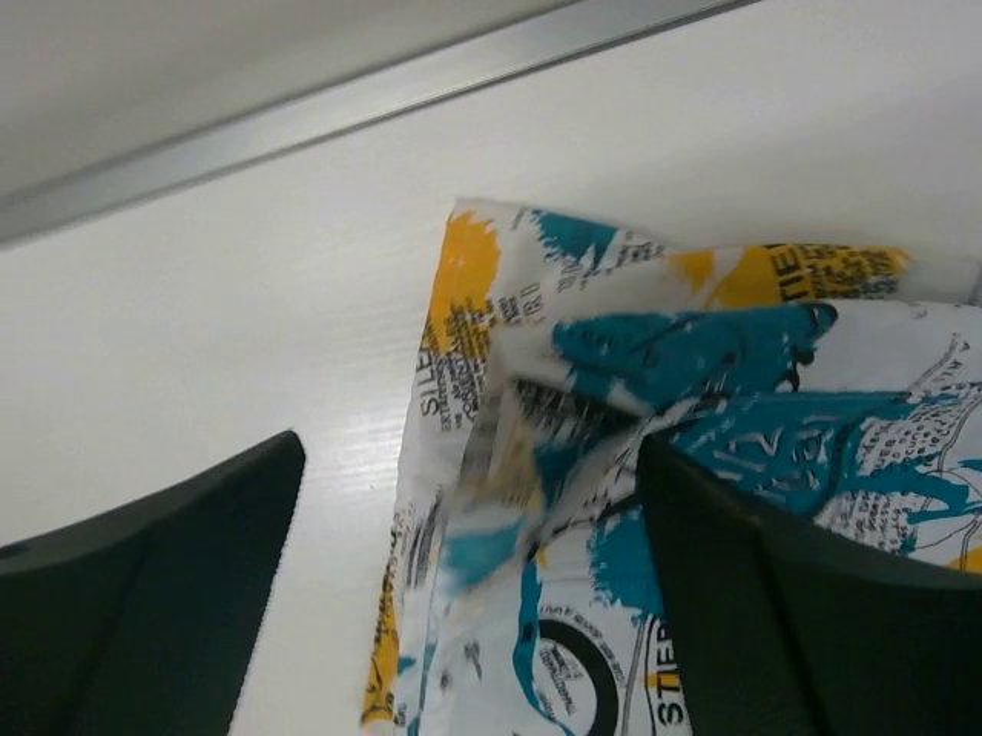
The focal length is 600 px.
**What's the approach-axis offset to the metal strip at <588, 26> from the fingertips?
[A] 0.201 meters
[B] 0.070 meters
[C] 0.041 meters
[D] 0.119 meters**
A

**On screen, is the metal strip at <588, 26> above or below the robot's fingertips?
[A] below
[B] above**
B

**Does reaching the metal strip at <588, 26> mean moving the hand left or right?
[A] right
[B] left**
A

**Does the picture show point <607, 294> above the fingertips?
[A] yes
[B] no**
A

